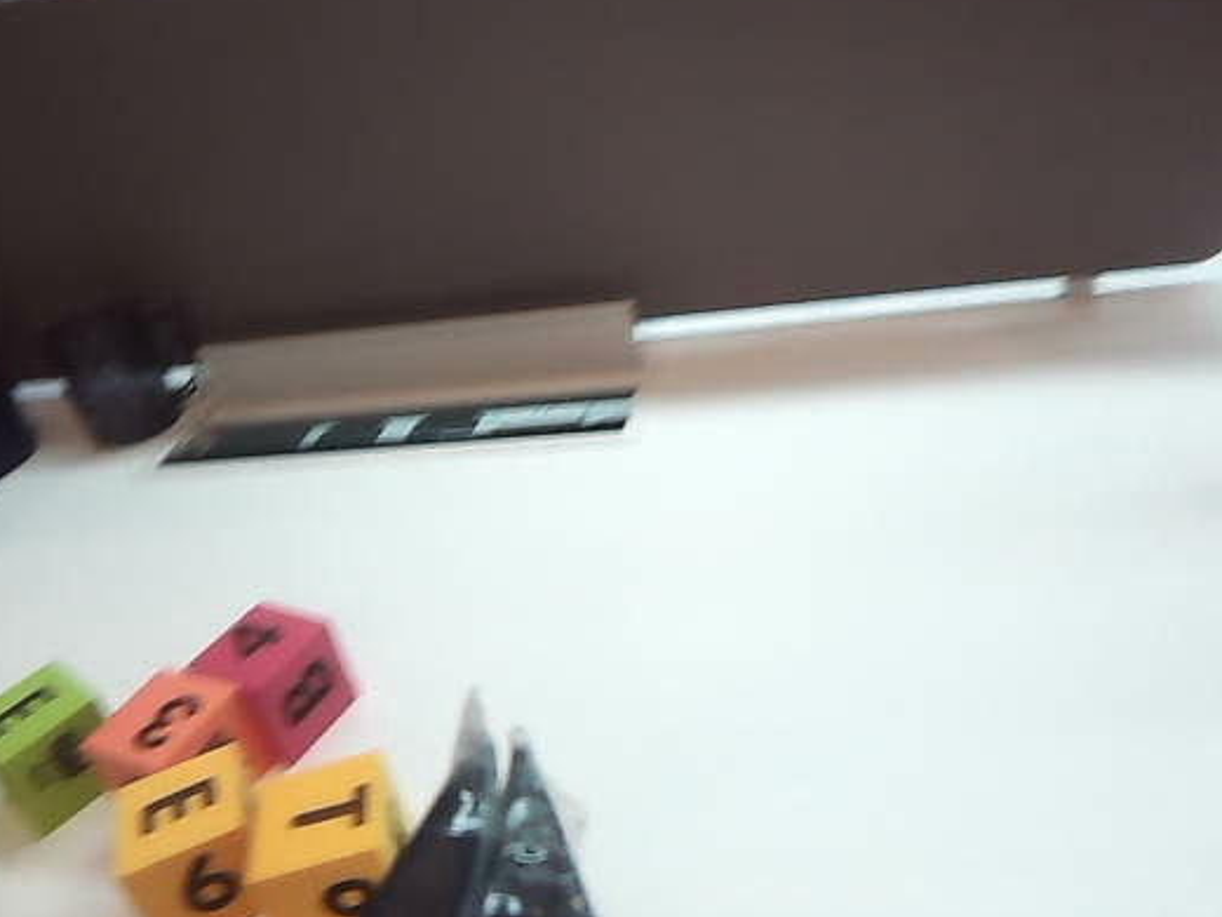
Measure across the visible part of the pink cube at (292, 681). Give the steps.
Actual size ≈ 7.1 cm
Opposite edges: (235, 621), (332, 723)
Apparent size = √((332 − 235)² + (723 − 621)²) = 141 px
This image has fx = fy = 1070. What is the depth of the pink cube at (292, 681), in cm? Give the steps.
Distance from the camera = focal length × actual size / apparent size = 1070 × 7.1 / 141 = 53.9 cm
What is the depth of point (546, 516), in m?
0.669
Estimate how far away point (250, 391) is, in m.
0.889
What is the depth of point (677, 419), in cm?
74.2
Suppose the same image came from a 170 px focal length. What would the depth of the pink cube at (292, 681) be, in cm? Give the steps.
Distance from the camera = focal length × actual size / apparent size = 170 × 7.1 / 141 = 8.6 cm
